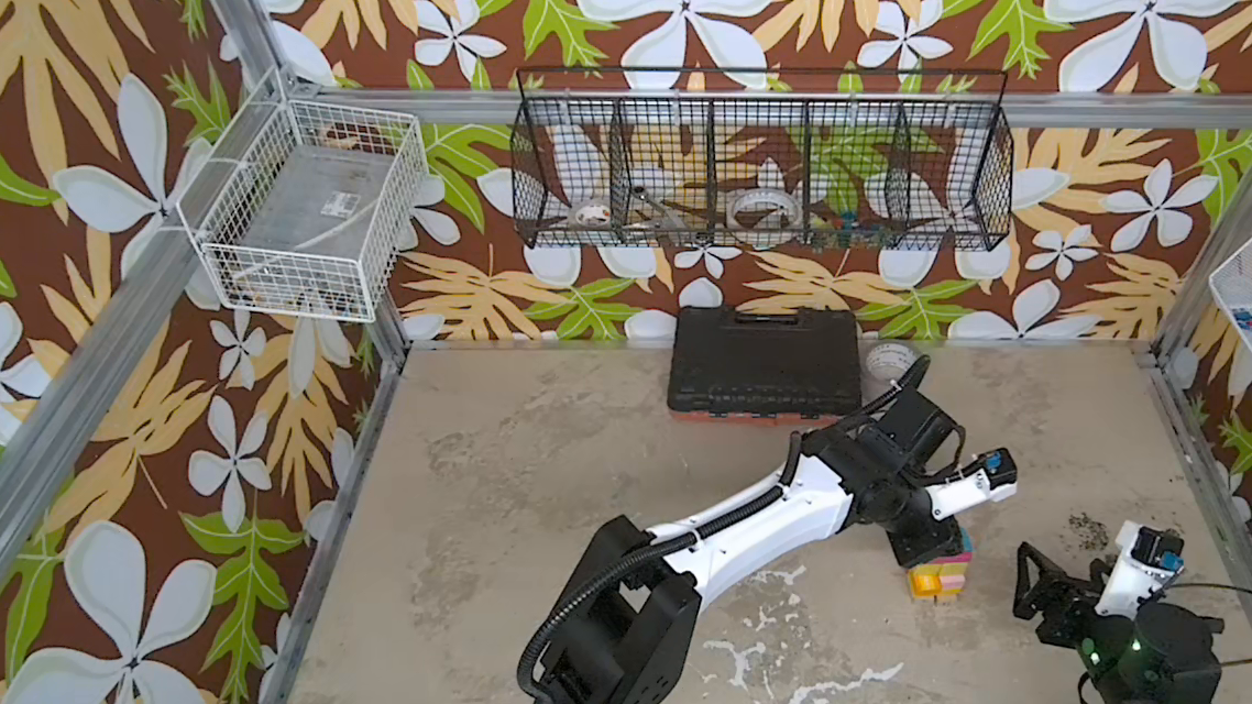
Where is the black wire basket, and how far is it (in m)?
(623, 156), 0.988 m
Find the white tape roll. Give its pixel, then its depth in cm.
(759, 208), 100.8 cm
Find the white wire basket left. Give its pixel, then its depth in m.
(306, 206), 0.877 m
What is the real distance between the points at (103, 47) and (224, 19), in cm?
18.4
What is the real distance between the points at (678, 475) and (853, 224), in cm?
39.7
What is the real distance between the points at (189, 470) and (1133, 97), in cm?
111.4
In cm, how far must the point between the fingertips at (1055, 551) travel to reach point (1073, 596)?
10.8
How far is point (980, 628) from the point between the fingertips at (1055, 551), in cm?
15.5
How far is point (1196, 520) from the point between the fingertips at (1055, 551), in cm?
32.7
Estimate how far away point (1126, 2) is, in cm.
86.4
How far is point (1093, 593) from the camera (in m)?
0.742
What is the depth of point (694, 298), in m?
1.205
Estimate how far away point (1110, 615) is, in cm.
74.2
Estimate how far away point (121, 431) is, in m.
0.720
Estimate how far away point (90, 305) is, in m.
0.673
